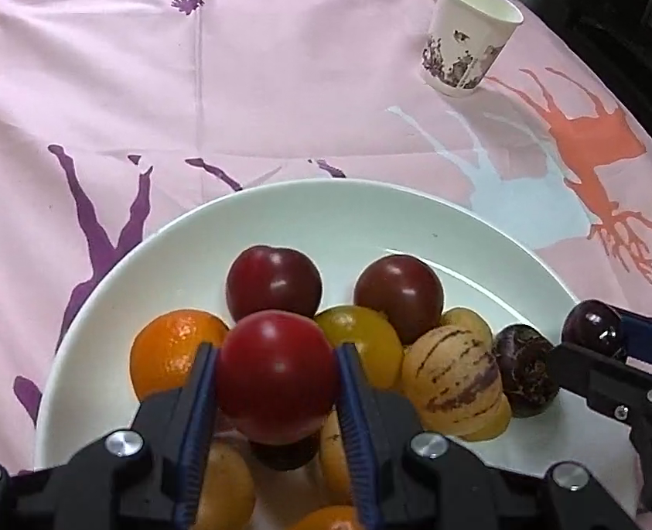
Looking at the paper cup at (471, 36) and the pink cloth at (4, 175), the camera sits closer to the pink cloth.
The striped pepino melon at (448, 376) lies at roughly 6 inches from the camera.
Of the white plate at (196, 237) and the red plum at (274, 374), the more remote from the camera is the white plate.
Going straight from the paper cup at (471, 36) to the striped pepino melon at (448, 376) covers 11 inches.
